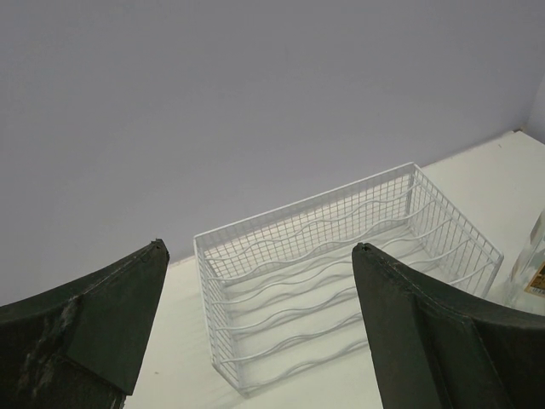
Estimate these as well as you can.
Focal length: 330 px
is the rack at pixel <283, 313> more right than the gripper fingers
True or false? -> true
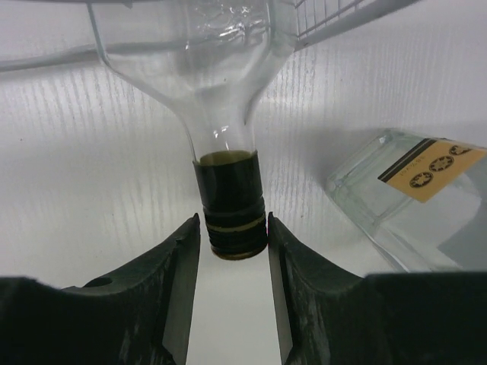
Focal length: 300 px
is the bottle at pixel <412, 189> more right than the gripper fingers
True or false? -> true
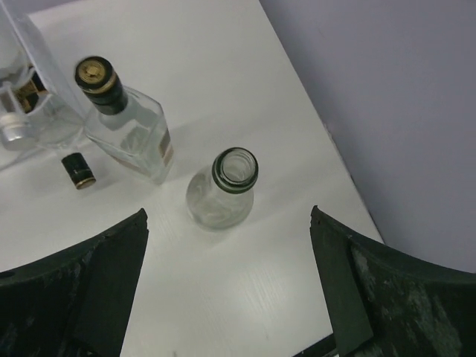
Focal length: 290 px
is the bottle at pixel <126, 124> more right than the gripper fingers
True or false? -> false
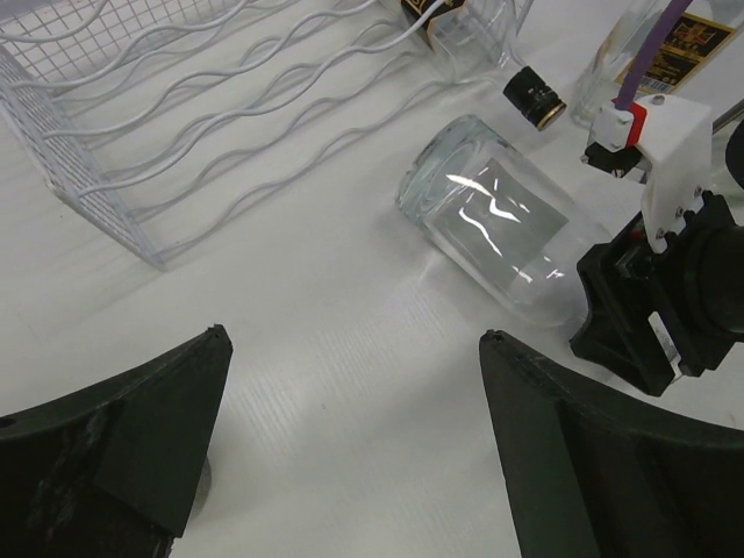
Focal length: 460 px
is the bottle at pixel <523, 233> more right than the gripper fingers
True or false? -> true
